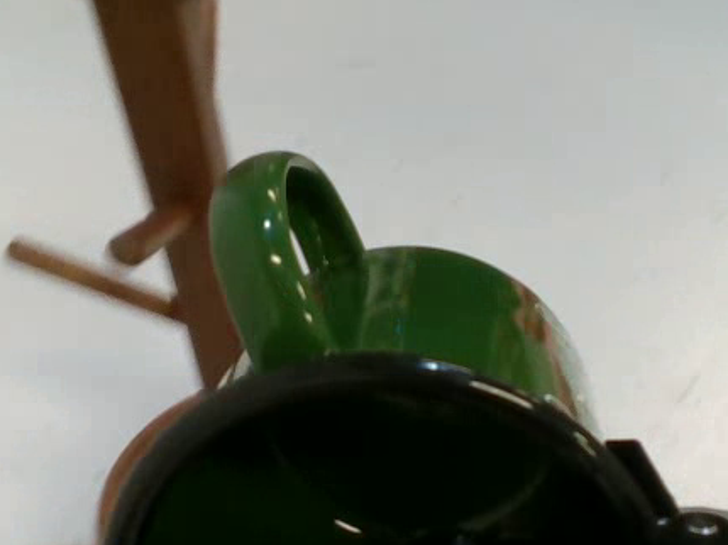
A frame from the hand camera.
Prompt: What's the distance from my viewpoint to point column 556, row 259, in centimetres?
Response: 58.1

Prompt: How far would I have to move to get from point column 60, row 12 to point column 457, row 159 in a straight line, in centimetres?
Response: 37.0

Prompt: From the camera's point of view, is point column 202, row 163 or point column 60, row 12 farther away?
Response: point column 60, row 12

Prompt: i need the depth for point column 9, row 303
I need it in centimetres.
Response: 59.1

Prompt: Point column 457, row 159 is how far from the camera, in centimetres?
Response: 65.9

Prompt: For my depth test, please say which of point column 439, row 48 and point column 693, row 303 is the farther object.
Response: point column 439, row 48

